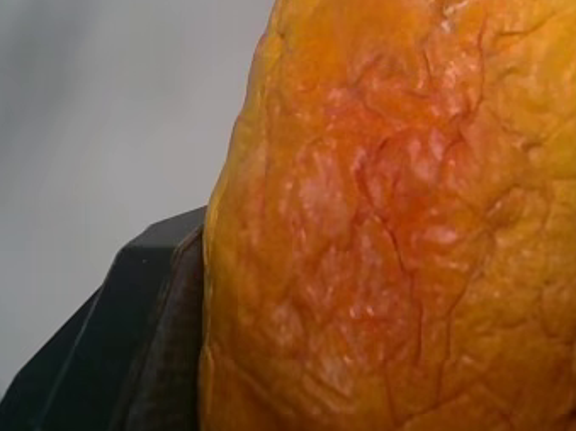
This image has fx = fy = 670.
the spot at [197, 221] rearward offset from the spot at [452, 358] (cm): 2.1
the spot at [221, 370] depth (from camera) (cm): 7.1
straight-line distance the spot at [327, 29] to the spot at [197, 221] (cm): 2.9
